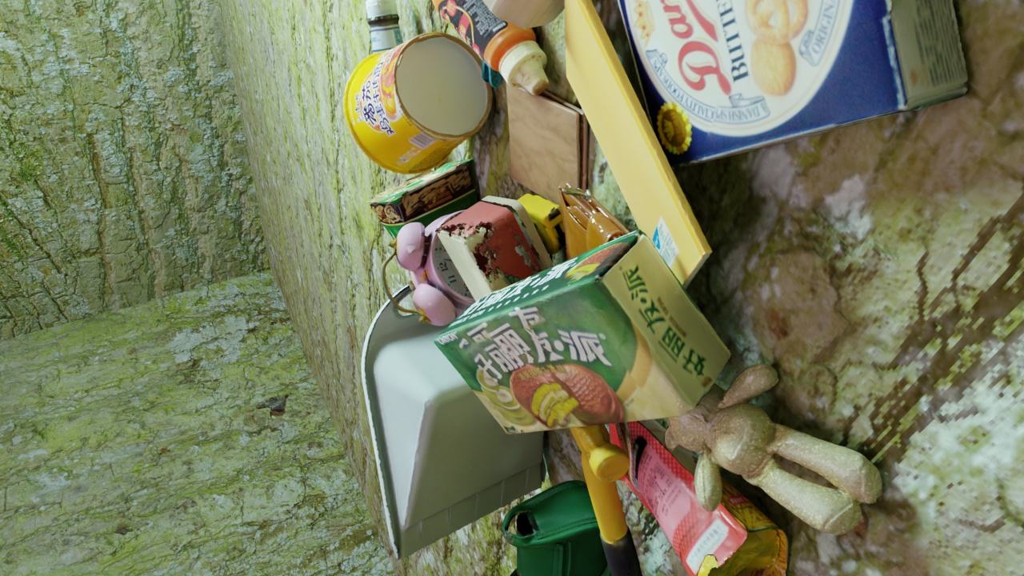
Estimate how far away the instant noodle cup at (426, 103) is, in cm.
76.5
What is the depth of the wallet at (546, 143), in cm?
66.6
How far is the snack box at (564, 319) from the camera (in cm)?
57.4
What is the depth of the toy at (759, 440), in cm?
48.6
